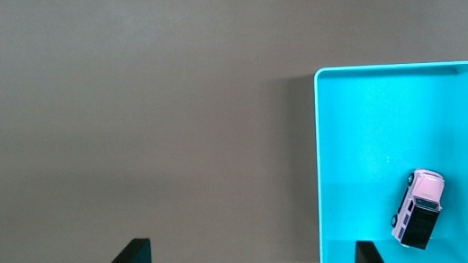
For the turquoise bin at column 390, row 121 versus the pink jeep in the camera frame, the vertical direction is up.
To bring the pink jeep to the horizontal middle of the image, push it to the left.
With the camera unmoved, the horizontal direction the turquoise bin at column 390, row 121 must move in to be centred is left.
